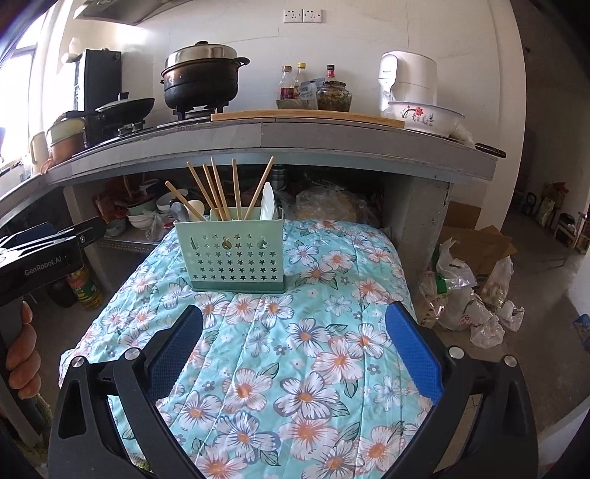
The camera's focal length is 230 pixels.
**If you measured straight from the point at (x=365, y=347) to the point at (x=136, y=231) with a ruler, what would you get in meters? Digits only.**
0.977

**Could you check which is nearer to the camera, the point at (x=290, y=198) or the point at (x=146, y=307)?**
point at (x=146, y=307)

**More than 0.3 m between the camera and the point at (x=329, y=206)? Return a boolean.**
true

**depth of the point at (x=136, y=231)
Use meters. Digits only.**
0.829

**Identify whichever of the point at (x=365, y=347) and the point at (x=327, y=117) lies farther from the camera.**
point at (x=327, y=117)

